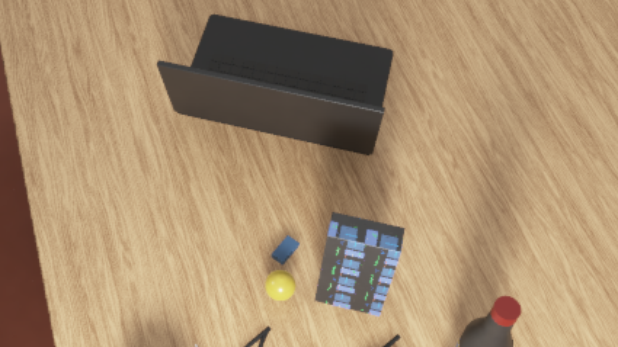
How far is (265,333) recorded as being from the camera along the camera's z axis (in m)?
1.28

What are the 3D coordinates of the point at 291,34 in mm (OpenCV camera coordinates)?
(-30, -240, 1575)

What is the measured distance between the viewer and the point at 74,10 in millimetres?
1583

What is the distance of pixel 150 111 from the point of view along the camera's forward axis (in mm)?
1478

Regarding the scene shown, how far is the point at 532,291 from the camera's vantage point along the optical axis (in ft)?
4.46

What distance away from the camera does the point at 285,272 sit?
1.30m

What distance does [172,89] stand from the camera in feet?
4.49

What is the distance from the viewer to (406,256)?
54.07 inches

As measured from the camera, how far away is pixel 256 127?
1.45 metres

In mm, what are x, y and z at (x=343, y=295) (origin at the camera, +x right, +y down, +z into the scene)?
(46, 167, 1287)

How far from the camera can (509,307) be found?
1.09 metres
